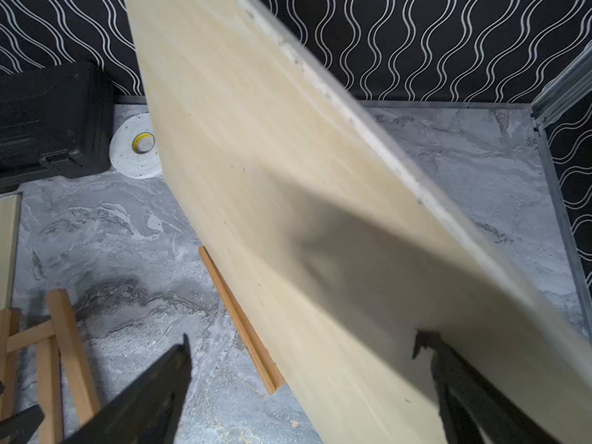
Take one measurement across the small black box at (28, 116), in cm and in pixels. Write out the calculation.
Physical size ≈ 17.9 cm
Edges: (20, 73), (41, 178)
Apparent size = √((41 − 20)² + (178 − 73)²) = 107 px
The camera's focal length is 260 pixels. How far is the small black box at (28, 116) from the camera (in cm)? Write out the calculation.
Distance from the camera = focal length × physical size ÷ apparent size = 260 × 17.9 ÷ 107 = 43.5 cm
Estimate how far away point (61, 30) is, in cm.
41.3
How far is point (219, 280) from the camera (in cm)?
36.0
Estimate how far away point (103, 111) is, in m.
0.46
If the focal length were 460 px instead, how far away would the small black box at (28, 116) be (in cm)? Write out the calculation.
Distance from the camera = focal length × physical size ÷ apparent size = 460 × 17.9 ÷ 107 = 77.0 cm
